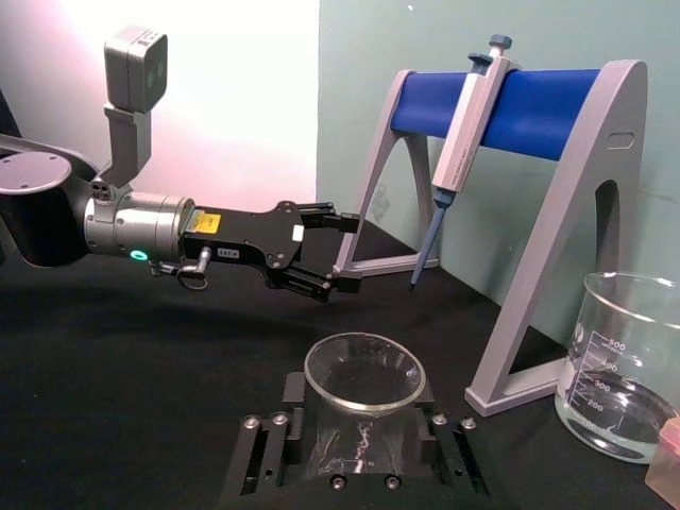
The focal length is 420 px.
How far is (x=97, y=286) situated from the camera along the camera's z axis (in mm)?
526

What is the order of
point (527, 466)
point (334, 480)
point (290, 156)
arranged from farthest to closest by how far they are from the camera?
point (290, 156) > point (527, 466) > point (334, 480)

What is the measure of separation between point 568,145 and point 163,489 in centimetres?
36.0

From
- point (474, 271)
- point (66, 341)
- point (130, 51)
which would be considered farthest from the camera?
point (474, 271)

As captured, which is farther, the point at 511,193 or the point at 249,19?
the point at 249,19

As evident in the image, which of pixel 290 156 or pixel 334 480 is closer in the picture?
pixel 334 480

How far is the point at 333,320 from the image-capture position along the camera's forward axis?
18.58 inches

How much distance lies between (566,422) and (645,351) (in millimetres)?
91

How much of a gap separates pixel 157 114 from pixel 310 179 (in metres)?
0.39

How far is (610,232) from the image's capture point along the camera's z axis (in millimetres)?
334

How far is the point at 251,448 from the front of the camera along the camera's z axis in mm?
128

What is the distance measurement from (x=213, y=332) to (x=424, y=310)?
0.24 meters

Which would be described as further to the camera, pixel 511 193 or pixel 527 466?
pixel 511 193

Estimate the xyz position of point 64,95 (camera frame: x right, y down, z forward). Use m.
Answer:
(-0.581, -0.341, 0.882)

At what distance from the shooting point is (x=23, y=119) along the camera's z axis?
88.1 cm

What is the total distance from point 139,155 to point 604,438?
395mm

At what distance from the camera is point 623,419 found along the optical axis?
0.29 meters

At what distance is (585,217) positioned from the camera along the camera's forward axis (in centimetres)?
40.4

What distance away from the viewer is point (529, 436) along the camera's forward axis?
32.3 centimetres

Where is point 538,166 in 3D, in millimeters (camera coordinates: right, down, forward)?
(223, -99, 463)

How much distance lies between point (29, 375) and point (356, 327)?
0.31 metres

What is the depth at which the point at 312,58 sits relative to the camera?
39.04 inches

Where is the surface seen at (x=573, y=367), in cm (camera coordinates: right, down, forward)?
(18.2, 8.6, 32.1)
